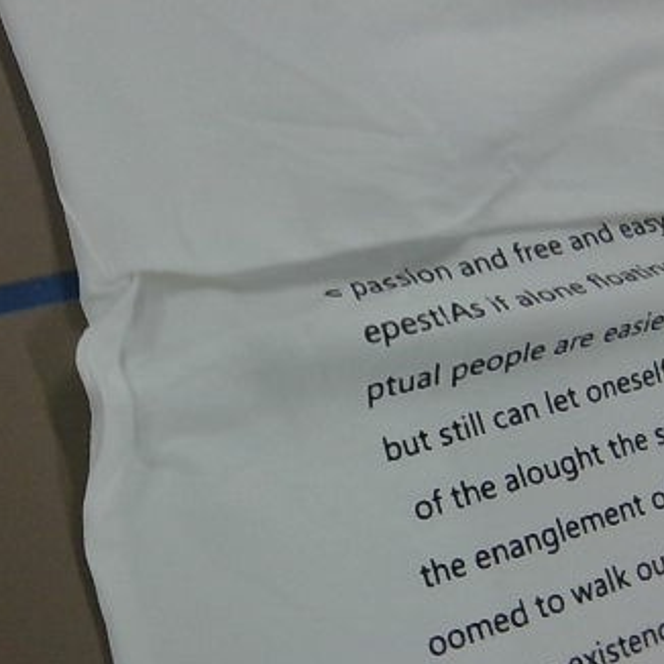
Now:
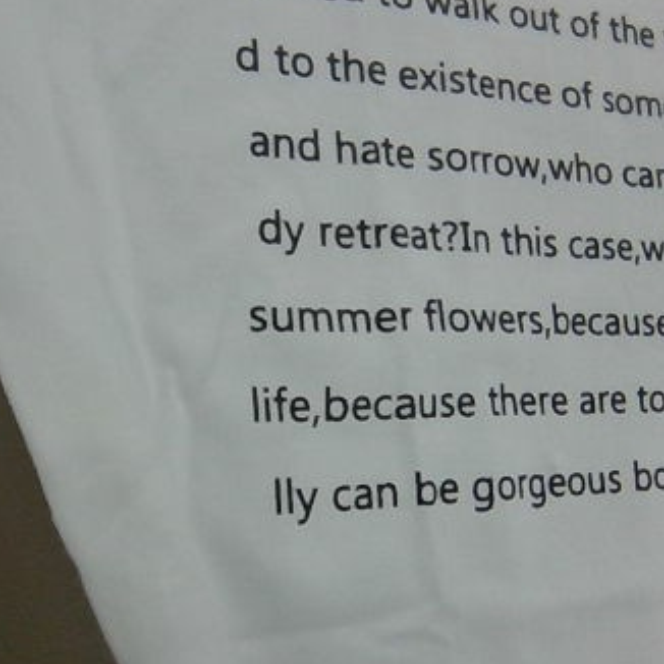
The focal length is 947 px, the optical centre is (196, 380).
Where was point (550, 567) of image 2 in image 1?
out of view
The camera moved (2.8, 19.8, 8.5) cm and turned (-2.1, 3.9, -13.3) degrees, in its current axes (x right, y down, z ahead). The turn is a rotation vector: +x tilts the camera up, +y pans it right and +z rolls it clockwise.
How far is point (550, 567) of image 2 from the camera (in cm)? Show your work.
Match in image 1: out of view, so can't triangulate
Depth by eye: about 25.3 cm
